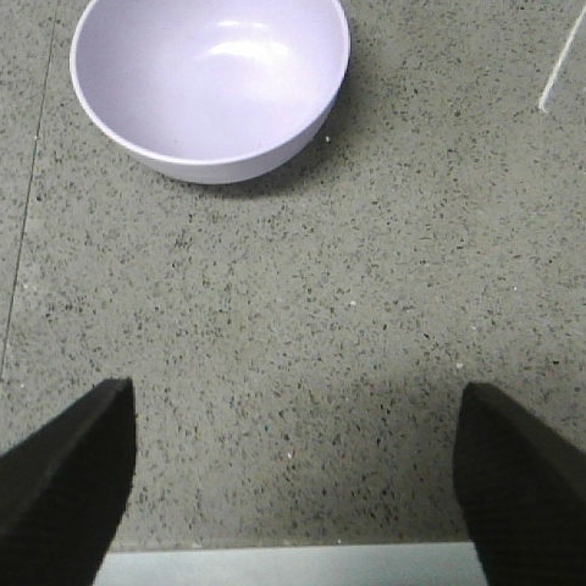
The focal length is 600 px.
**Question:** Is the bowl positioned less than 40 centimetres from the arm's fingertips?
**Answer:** Yes.

